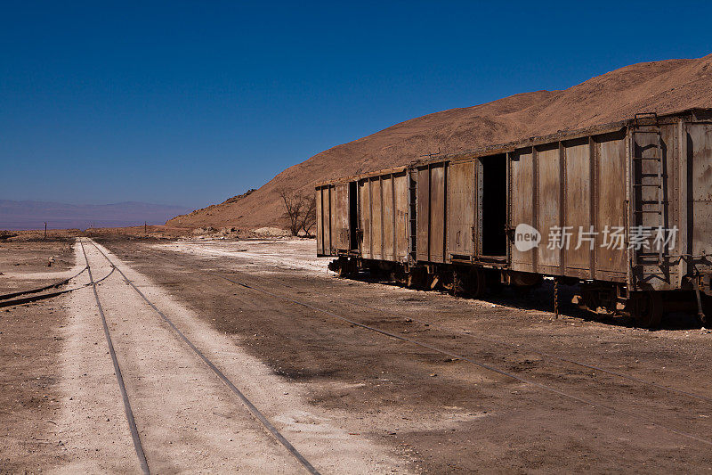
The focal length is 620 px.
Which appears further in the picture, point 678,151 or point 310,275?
point 310,275

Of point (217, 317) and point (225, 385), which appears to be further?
point (217, 317)

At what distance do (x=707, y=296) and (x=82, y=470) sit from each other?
11.7 metres

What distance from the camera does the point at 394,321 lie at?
46.6 feet

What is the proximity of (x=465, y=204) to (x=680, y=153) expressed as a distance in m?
6.49

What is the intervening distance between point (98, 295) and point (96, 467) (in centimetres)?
1570

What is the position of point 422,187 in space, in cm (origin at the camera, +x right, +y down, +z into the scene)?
(214, -161, 2000)

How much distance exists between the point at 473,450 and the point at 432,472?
2.31ft

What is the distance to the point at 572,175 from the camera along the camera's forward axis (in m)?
13.4

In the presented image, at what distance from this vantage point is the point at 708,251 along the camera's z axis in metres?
12.1

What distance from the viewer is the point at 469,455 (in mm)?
5805

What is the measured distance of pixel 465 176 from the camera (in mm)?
17578

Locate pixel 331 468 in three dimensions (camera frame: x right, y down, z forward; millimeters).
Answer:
(-216, 2038, 5473)

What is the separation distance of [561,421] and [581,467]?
1.29 metres

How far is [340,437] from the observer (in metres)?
6.33

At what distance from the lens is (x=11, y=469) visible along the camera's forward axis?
18.3 feet

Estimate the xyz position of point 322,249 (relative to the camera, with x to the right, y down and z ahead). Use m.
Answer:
(-1.53, 0.53, 28.30)

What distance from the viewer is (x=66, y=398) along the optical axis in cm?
793

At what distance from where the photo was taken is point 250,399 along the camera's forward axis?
7.72m

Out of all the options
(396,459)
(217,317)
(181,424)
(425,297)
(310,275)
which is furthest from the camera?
(310,275)

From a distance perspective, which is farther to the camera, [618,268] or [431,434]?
[618,268]

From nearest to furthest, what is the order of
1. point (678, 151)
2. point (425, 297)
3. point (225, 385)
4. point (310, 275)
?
point (225, 385) < point (678, 151) < point (425, 297) < point (310, 275)

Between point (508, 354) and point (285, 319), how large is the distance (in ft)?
19.5
